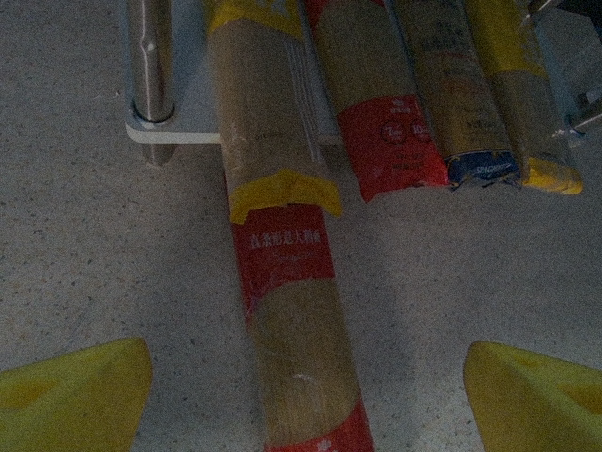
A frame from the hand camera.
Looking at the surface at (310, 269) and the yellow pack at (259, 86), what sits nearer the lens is the yellow pack at (259, 86).
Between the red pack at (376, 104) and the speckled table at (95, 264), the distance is 24 cm.
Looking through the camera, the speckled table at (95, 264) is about 27 cm away.
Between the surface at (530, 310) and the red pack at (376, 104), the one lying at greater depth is the surface at (530, 310).
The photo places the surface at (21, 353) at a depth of 24 cm.
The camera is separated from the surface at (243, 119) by 24 cm.
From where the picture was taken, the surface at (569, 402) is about 6 cm away.
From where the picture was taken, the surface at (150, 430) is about 25 cm away.
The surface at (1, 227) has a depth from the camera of 26 cm.
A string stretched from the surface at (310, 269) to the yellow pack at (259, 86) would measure 14 cm.
